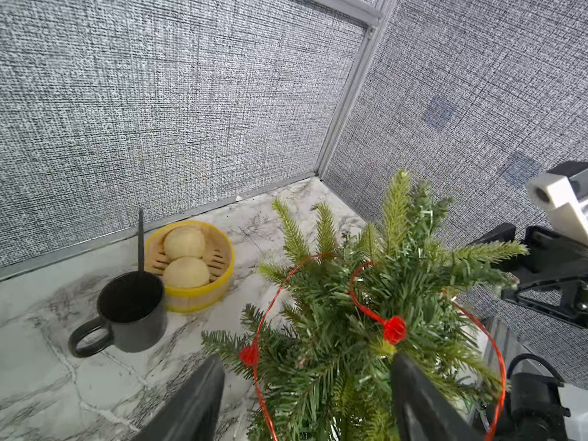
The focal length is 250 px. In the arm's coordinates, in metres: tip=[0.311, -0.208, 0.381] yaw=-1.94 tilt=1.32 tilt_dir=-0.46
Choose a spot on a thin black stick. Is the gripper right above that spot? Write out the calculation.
Thin black stick: pixel (140, 240)
Going straight down, the gripper lands: below the image
Offset right in the image ≈ -0.174 m
Offset up in the image ≈ 0.215 m
Image right, in the arm's axes = (cos(yaw), sin(yaw)) = (cos(-1.94), sin(-1.94)) = (-0.361, -0.933)
Image up, in the arm's axes = (-sin(yaw), cos(yaw)) = (0.933, -0.361)
Move = offset right × image right + offset up × image up = -0.174 × (-0.361, -0.933) + 0.215 × (0.933, -0.361) = (0.263, 0.085) m
Target = tip + move = (0.311, -0.208) + (0.263, 0.085) = (0.574, -0.123) m
Distance to move = √(0.263² + 0.085²) = 0.276 m
Lined up (within 0.02 m)? 0.276 ≥ 0.02, so no
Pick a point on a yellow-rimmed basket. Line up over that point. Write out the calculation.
Yellow-rimmed basket: pixel (191, 301)
Going straight down, the gripper lands: below the image
Offset right in the image ≈ -0.095 m
Offset up in the image ≈ 0.201 m
Image right, in the arm's axes = (cos(yaw), sin(yaw)) = (cos(-1.94), sin(-1.94)) = (-0.361, -0.933)
Image up, in the arm's axes = (-sin(yaw), cos(yaw)) = (0.933, -0.361)
Move = offset right × image right + offset up × image up = -0.095 × (-0.361, -0.933) + 0.201 × (0.933, -0.361) = (0.222, 0.016) m
Target = tip + move = (0.311, -0.208) + (0.222, 0.016) = (0.533, -0.192) m
Distance to move = √(0.222² + 0.016²) = 0.223 m
Already lined up (within 0.02 m)? 0.223 ≥ 0.02, so no
